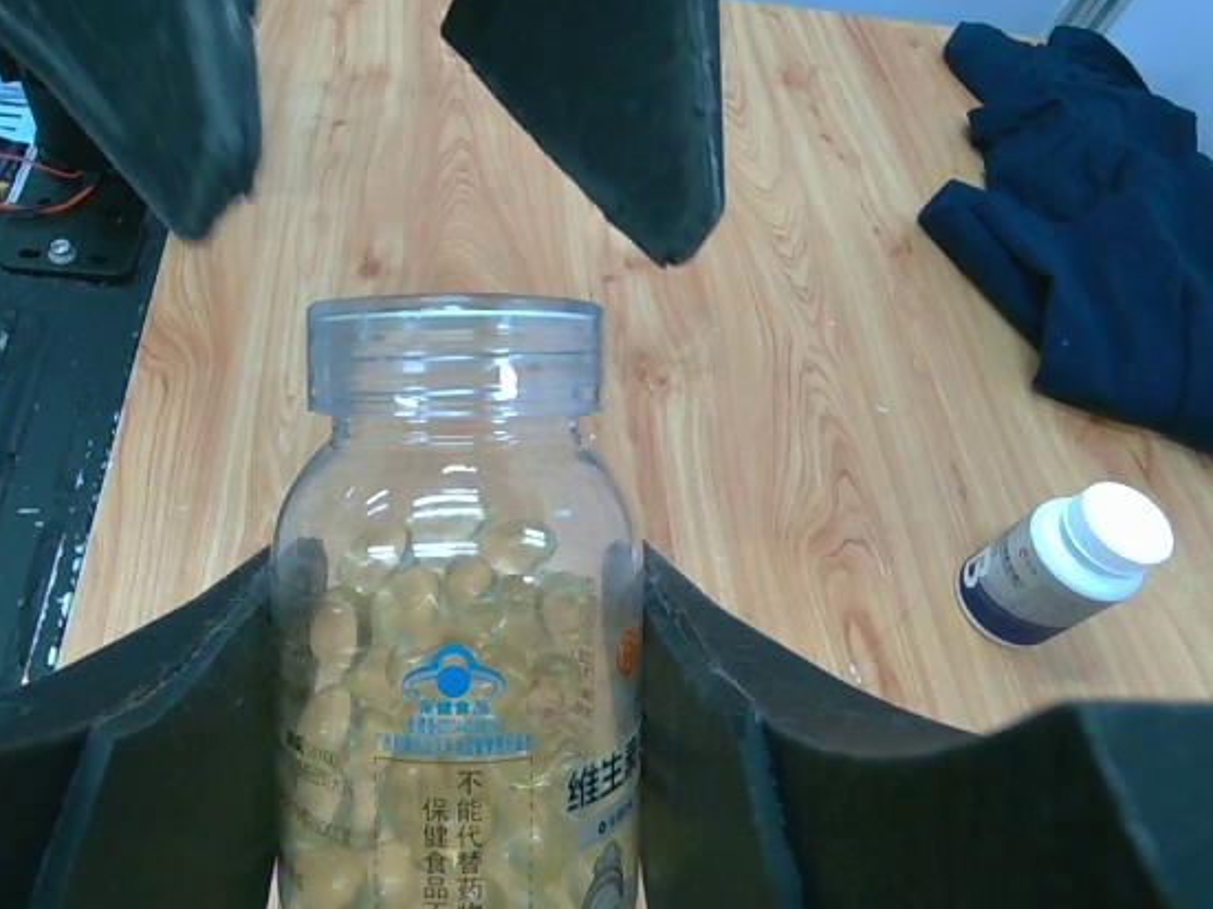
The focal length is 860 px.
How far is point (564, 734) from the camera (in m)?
0.097
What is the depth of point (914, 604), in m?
0.420
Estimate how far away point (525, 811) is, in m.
0.096
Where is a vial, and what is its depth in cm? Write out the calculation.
Pixel: (1073, 560)
Edge pixels: (965, 615), (1161, 510)
Size in the image = √((1161 - 965)² + (615 - 510)²) = 222 px
Actual size ≈ 9.5 cm
Depth = focal length · actual size / size in the image = 860 · 9.5 / 222 = 36.8 cm
